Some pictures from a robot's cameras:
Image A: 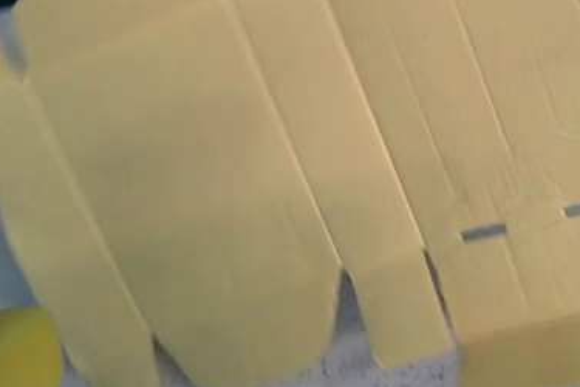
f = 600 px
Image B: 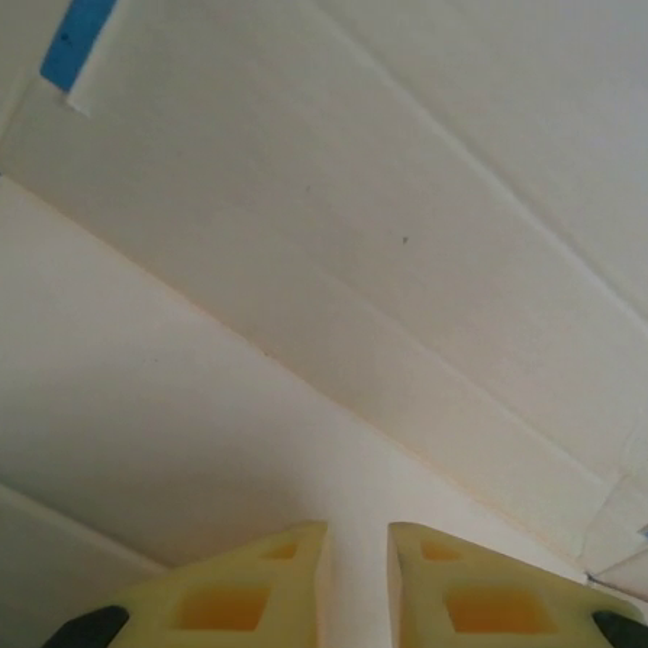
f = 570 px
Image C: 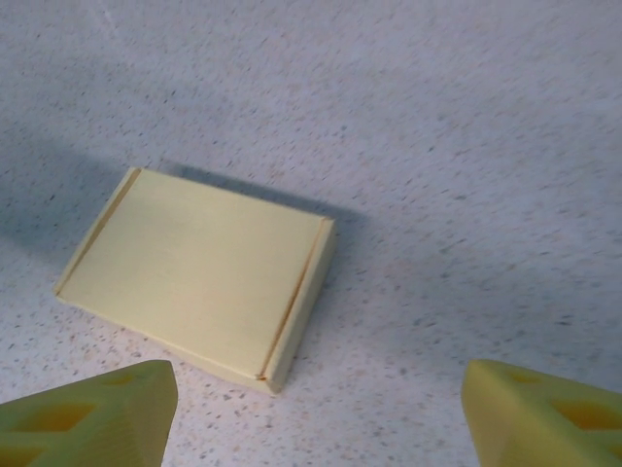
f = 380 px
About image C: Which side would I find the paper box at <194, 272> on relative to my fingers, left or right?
left
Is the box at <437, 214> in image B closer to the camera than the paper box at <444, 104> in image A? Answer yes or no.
Yes
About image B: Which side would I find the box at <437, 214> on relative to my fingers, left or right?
right
